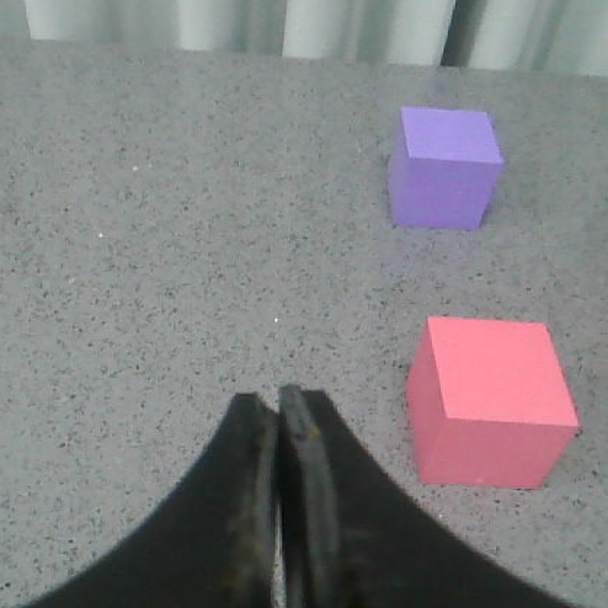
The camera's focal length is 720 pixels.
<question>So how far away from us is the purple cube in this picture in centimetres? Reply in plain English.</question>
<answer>The purple cube appears at a camera distance of 45.6 centimeters.</answer>
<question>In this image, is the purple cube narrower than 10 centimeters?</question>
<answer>Yes</answer>
